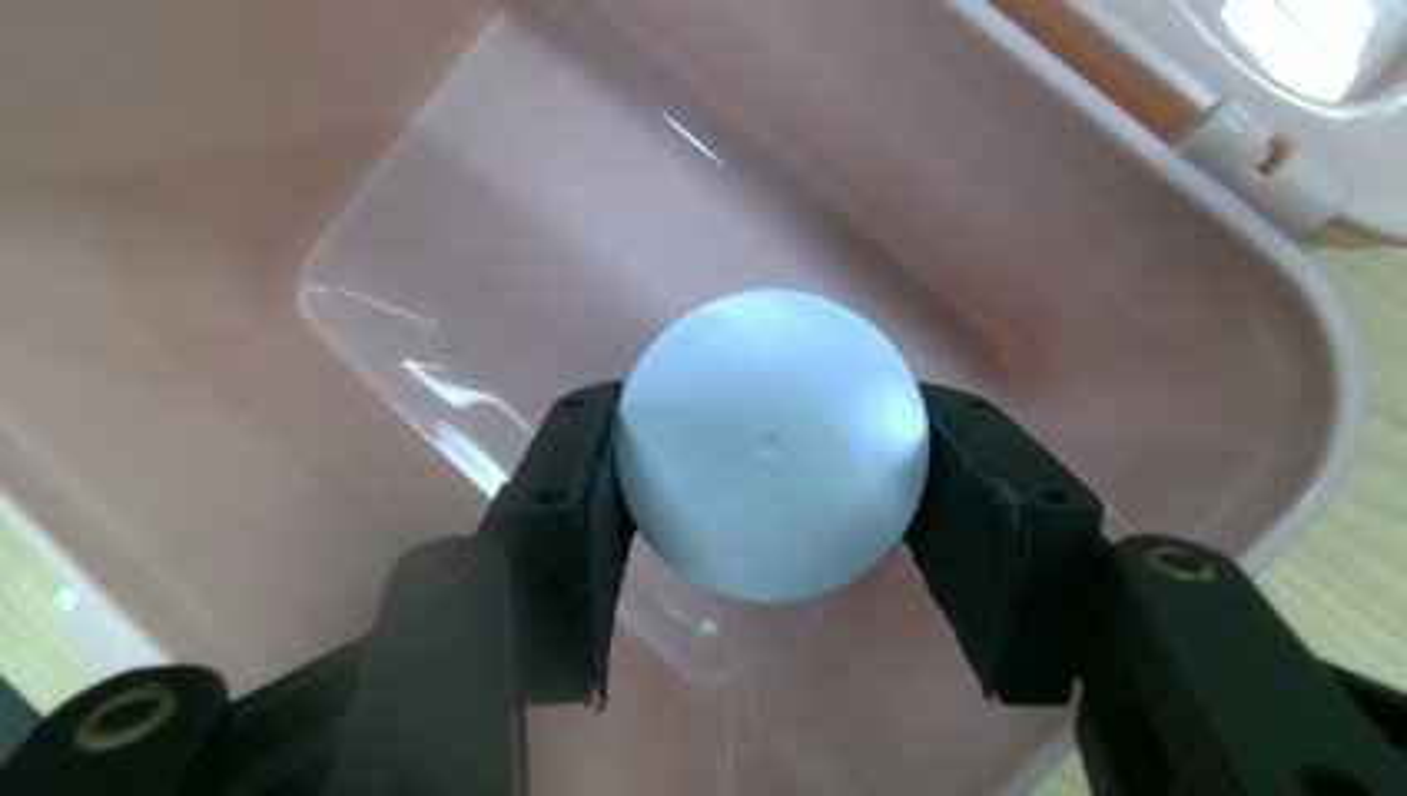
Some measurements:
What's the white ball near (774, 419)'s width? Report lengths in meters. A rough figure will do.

To fit around the white ball near (774, 419), the fingers should spread 0.04 meters.

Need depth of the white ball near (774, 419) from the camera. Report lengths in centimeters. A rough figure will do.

From the lens, the white ball near (774, 419) is about 8 centimeters away.

